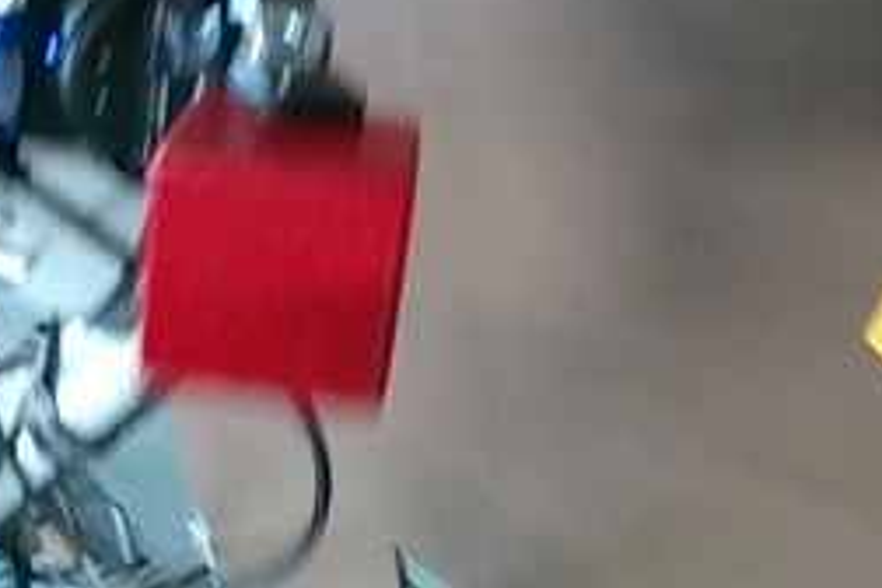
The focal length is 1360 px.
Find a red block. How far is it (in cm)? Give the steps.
Pixel: (278, 243)
Opposite edges: (265, 385), (287, 120)
Apparent size = √((287 − 265)² + (385 − 120)²) = 266 px
Physical size ≈ 7.0 cm
Depth = focal length × physical size / apparent size = 1360 × 7.0 / 266 = 35.8 cm
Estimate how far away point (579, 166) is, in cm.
75.0
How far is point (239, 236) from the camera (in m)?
0.339
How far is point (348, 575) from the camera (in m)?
1.295
